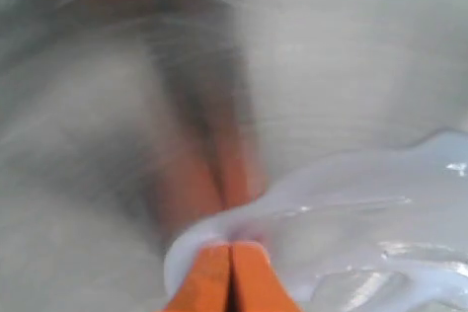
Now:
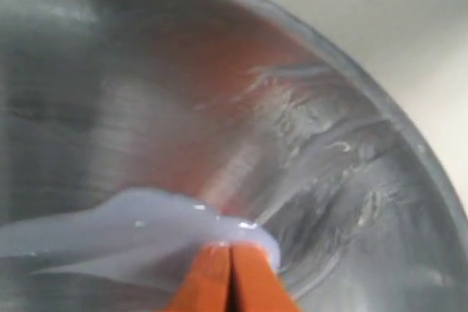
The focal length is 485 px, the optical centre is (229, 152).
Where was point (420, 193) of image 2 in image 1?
out of view
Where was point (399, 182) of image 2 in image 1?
out of view
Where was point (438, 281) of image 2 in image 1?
out of view
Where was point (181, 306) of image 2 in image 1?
on the gripper
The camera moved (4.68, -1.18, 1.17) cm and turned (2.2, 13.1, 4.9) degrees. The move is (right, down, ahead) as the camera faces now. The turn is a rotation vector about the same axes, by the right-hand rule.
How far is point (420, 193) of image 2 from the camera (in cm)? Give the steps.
In image 1: out of view, so can't triangulate
Depth: about 13.3 cm
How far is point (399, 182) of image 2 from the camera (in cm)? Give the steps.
In image 1: out of view, so can't triangulate
Depth: about 13.0 cm
